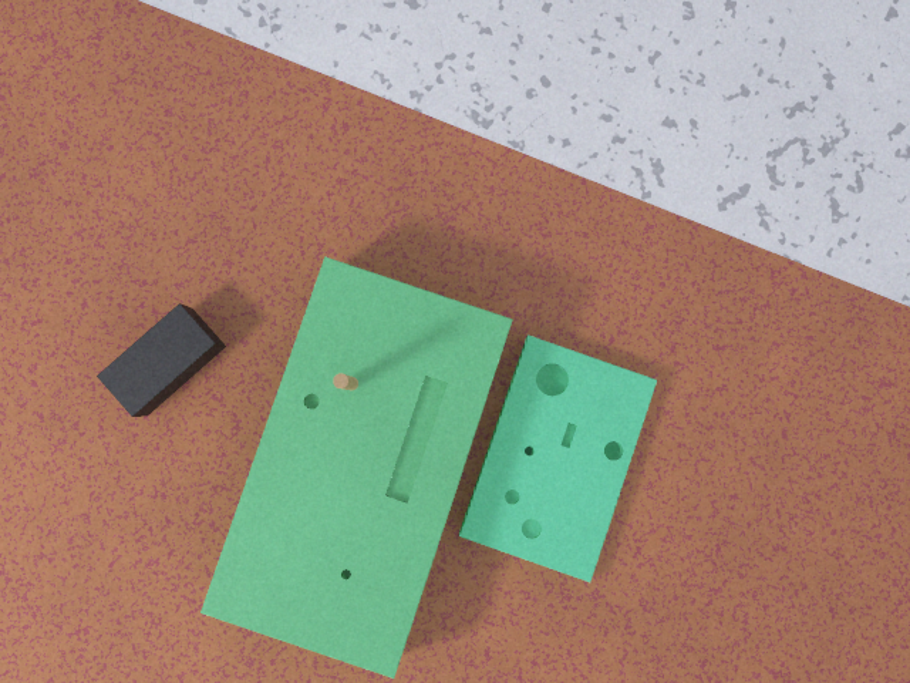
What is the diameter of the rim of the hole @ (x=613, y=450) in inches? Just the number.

0.4

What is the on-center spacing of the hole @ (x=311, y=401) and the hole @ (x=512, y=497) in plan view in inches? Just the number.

4.2

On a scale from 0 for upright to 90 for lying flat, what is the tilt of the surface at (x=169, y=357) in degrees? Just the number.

90

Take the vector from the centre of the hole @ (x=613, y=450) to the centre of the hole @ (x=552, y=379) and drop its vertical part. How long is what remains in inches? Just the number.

1.9

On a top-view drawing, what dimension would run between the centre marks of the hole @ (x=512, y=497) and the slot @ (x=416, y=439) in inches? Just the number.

2.2

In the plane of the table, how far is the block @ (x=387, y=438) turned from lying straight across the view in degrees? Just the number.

72

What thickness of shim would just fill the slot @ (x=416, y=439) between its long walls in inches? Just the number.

0.4

